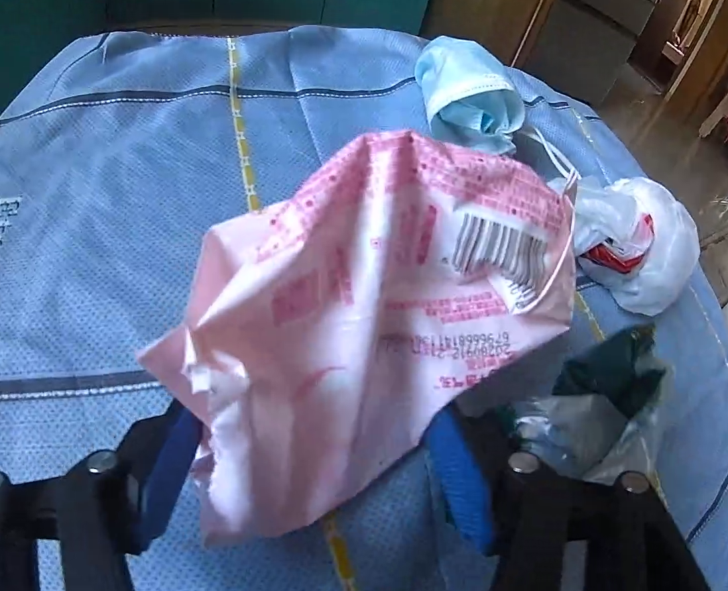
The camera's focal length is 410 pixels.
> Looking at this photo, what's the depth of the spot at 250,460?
0.088 m
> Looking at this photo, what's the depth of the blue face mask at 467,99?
0.197 m
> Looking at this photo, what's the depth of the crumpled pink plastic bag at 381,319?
0.104 m
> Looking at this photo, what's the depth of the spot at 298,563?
0.102 m
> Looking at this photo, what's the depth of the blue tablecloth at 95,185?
0.153 m
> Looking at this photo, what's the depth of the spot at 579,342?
0.179 m
